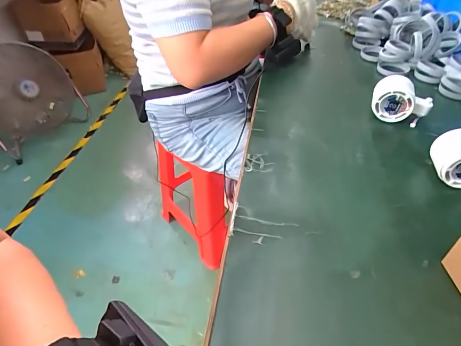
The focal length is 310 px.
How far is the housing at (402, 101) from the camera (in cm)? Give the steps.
Endpoints: (371, 103), (433, 103)
True size ≈ 9.7 cm
Size in pixels = 433 - 371 = 62 px
Depth = focal length · true size / size in pixels = 310 · 9.7 / 62 = 48.5 cm
